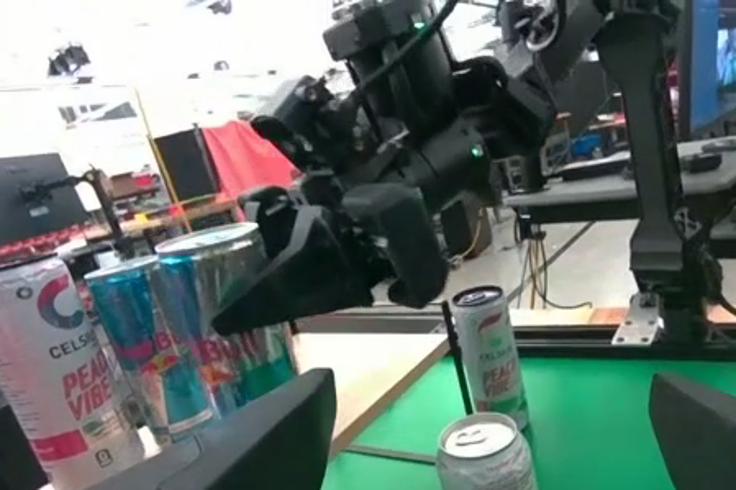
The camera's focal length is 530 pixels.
the silver can at <486, 472> depth along approach from fingertips (millimetres) ... 185
lateral correction for the slim teal-and-silver can at <246, 361> (millimetres) ... left: 118
the white can at <17, 297> lateral position vs fingertips (millimetres) ... left: 262
EE vertical move in image to aim at the silver can at <486, 472> ... down
